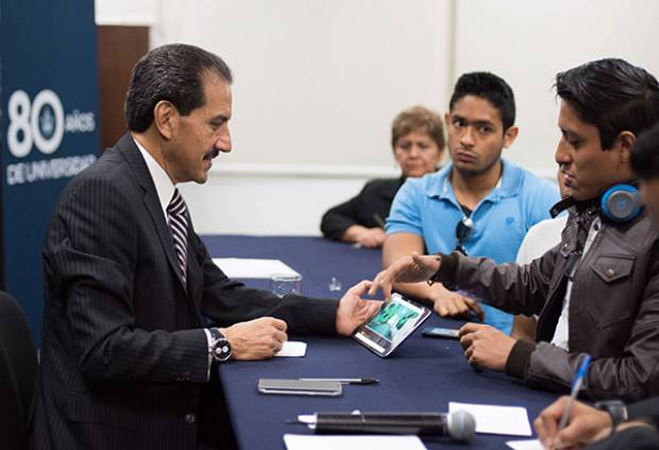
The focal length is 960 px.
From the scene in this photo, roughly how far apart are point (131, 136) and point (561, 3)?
4.54 meters

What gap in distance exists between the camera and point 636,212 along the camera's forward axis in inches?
80.7

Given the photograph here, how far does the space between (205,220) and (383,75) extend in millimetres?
1632

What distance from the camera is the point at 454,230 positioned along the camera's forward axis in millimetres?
3723

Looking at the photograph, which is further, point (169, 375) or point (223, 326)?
point (223, 326)

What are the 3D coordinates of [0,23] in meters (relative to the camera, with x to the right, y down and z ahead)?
(-1.50, -0.92, 4.36)

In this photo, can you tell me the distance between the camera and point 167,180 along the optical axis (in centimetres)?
254

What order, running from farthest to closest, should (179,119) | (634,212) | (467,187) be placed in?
(467,187)
(179,119)
(634,212)

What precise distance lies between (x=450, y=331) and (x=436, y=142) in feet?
8.38

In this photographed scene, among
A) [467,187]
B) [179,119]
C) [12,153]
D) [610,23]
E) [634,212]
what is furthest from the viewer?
[610,23]

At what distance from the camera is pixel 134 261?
7.56ft

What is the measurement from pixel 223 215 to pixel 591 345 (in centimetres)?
496

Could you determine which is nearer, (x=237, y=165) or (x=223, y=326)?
(x=223, y=326)

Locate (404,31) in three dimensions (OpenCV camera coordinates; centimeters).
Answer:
(53, -137, 674)

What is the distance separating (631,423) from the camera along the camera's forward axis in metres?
1.55

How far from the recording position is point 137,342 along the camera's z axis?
2.21 m

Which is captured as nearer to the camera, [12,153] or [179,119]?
[179,119]

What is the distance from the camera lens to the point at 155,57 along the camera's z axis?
2484 millimetres

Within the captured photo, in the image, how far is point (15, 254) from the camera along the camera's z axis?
4.54 m

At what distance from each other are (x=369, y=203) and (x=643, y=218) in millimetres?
3053

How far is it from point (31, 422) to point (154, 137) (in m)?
0.79

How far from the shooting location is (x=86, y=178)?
7.63ft

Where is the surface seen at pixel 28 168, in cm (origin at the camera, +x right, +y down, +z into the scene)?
(-146, -28, 463)
